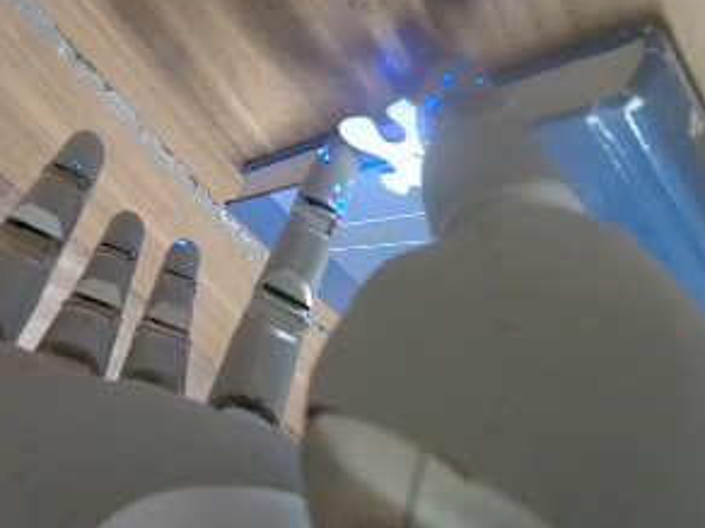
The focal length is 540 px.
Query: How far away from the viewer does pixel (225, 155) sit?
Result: 24.6 centimeters from the camera.
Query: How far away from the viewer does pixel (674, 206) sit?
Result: 14.3 centimeters from the camera.
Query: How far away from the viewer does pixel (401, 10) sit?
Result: 15.2 centimeters from the camera.
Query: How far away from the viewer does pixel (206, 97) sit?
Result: 21.6 centimeters from the camera.
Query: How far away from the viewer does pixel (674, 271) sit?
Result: 15.9 centimeters from the camera.
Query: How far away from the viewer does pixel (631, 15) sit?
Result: 13.5 centimeters from the camera.
